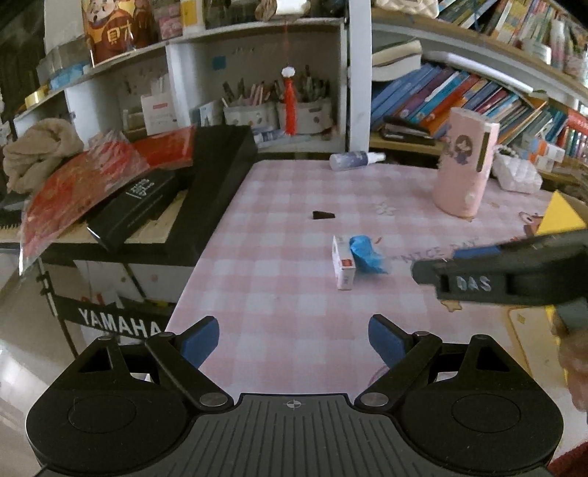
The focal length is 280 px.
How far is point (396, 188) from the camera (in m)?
0.460
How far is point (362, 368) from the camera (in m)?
0.221
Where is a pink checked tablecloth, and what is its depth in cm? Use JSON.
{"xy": [279, 294], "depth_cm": 29.0}
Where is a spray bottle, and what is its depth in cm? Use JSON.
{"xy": [355, 160], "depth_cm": 50.3}
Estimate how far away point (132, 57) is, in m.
0.469
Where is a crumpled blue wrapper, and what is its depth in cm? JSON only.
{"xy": [366, 254], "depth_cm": 28.4}
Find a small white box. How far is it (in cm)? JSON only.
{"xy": [344, 266], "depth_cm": 28.4}
